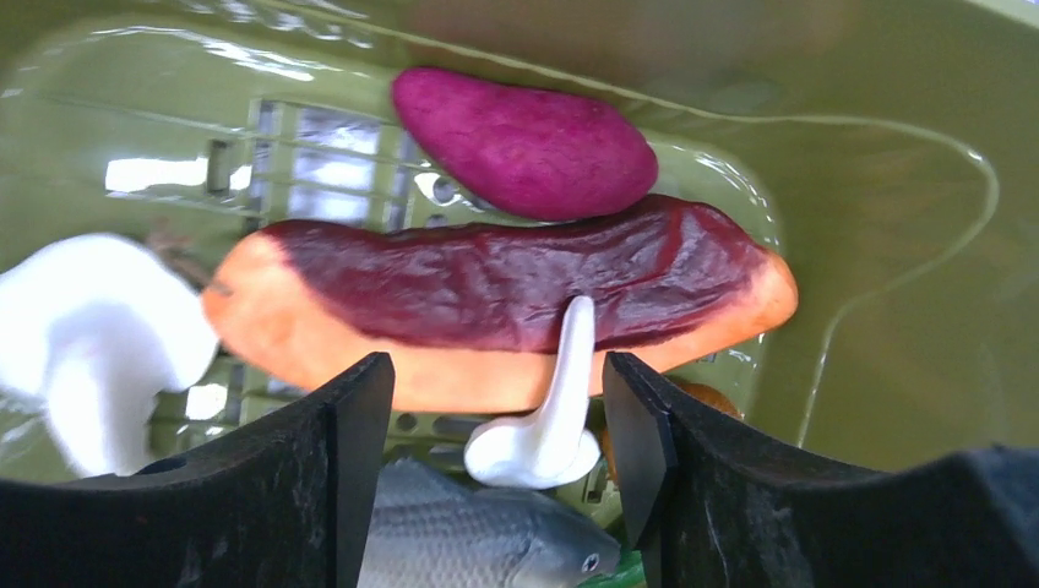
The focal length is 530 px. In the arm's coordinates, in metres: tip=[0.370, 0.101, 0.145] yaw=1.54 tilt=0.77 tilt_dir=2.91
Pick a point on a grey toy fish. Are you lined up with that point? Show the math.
Grey toy fish: at (456, 538)
Spot straight below the gripper: (471, 320)
Gap right in the picture ≈ -0.009 m
Gap up in the picture ≈ -0.094 m
Picture right, in the arm's axes = (cos(yaw), sin(yaw)) = (cos(1.54), sin(1.54)) = (0.031, 1.000)
Picture up, in the arm's axes = (-sin(yaw), cos(yaw)) = (-1.000, 0.031)
Move = gap right * picture right + gap up * picture up = -0.009 * (0.031, 1.000) + (-0.094) * (-1.000, 0.031) = (0.094, -0.012) m
Goal = tip + move = (0.370, 0.101) + (0.094, -0.012) = (0.464, 0.089) m
Length of the move = sqrt(0.094^2 + (-0.012)^2) = 0.095 m
Lined up (within 0.02 m)? 0.095 >= 0.02, so no
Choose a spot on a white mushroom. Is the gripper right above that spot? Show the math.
White mushroom: at (536, 450)
Spot straight below the gripper: (471, 320)
Gap right in the picture ≈ 0.025 m
Gap up in the picture ≈ -0.055 m
Picture right, in the arm's axes = (cos(yaw), sin(yaw)) = (cos(1.54), sin(1.54)) = (0.031, 1.000)
Picture up, in the arm's axes = (-sin(yaw), cos(yaw)) = (-1.000, 0.031)
Move = gap right * picture right + gap up * picture up = 0.025 * (0.031, 1.000) + (-0.055) * (-1.000, 0.031) = (0.056, 0.023) m
Goal = tip + move = (0.370, 0.101) + (0.056, 0.023) = (0.426, 0.124) m
Length of the move = sqrt(0.056^2 + 0.023^2) = 0.061 m
Lined up (within 0.02 m)? 0.061 >= 0.02, so no
